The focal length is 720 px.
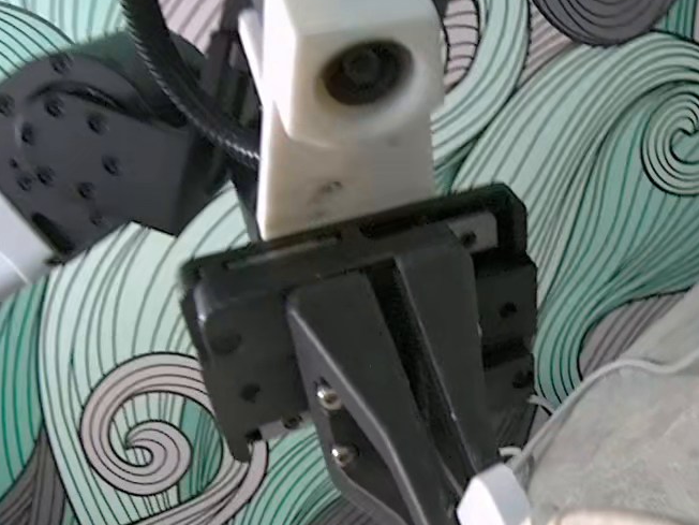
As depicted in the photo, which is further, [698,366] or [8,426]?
[8,426]

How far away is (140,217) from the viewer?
0.285 m

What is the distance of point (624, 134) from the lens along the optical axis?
2.116ft

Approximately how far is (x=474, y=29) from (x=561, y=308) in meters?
0.261

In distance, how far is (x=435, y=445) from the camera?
17.2 cm

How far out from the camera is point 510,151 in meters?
0.659

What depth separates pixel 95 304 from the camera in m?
0.717

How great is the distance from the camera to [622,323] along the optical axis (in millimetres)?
695

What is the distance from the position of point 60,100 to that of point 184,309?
0.339 ft

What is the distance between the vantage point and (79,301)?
2.359 ft

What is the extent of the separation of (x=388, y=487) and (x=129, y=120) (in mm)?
158

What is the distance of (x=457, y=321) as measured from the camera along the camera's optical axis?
18.5 centimetres

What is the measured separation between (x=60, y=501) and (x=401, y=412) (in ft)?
2.317

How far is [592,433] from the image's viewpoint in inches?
22.30

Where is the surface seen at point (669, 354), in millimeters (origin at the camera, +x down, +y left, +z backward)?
(71, -267, -555)

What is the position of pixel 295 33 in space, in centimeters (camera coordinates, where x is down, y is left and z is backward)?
(-4.4, 0.9, -15.8)

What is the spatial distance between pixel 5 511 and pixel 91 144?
0.635m

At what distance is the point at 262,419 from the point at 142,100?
0.120 metres

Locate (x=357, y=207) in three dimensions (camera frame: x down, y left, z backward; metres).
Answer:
(-0.014, -0.005, -0.213)
